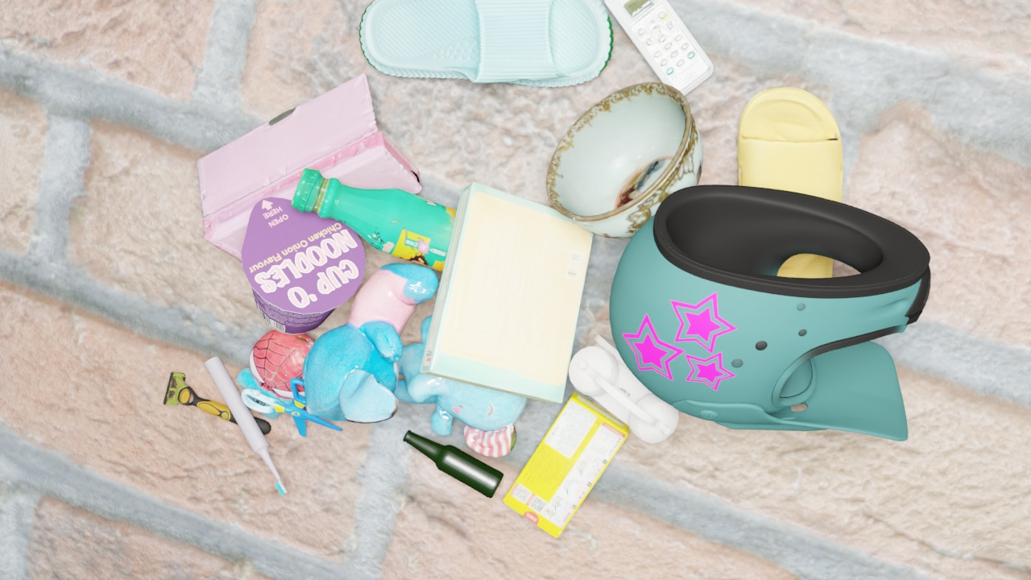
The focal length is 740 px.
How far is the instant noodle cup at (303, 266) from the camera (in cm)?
80.0
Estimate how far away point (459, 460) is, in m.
0.839
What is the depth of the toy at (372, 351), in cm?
76.0
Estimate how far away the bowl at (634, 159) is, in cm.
72.9
